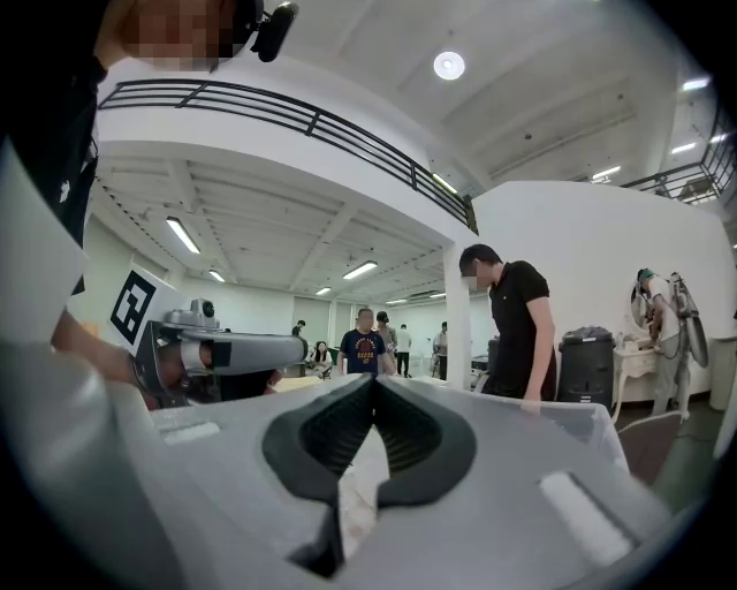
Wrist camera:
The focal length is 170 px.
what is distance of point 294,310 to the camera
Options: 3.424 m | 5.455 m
5.455 m
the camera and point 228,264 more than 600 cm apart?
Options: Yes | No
No
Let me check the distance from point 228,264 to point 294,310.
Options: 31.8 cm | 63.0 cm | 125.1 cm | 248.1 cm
248.1 cm
